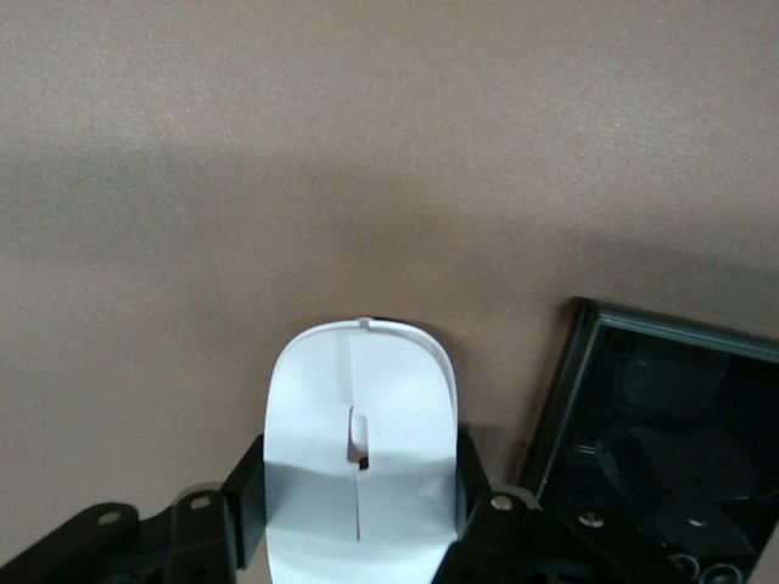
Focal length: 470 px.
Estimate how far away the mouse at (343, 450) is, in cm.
13.2
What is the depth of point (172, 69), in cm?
12.7
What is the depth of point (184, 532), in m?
0.101
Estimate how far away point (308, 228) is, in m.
0.136
